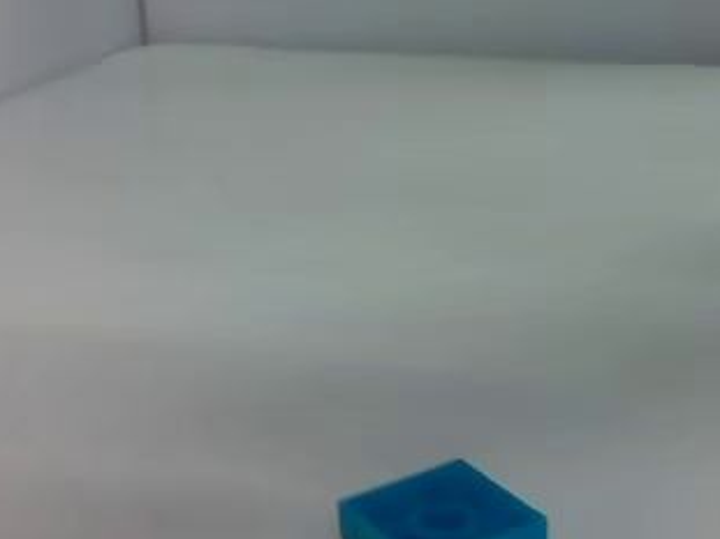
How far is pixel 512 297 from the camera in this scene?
432 millimetres

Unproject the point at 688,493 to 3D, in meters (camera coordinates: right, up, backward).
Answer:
(0.074, -0.050, -0.321)

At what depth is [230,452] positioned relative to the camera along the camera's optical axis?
1.146 feet

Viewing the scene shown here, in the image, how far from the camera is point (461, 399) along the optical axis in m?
0.370

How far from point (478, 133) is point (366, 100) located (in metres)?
0.081

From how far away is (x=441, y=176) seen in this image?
55.3 centimetres

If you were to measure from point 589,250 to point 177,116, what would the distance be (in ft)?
0.847

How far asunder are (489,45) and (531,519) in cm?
50.4

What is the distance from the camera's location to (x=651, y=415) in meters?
0.356

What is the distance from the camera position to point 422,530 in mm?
289

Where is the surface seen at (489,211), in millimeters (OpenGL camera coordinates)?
(47, 21, -508)

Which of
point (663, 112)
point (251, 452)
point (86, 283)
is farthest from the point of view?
point (663, 112)

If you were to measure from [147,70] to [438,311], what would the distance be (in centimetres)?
37.9

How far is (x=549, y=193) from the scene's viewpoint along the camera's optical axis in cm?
52.5

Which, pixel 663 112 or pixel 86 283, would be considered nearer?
pixel 86 283

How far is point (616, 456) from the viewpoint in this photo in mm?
338

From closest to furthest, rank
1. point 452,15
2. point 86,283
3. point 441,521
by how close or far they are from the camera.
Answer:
1. point 441,521
2. point 86,283
3. point 452,15

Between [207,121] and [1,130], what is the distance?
95 mm

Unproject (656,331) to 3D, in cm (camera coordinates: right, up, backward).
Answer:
(8.5, -1.8, -40.3)

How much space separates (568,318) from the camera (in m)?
0.415

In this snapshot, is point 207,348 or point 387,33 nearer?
point 207,348

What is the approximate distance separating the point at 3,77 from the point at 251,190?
0.718 ft
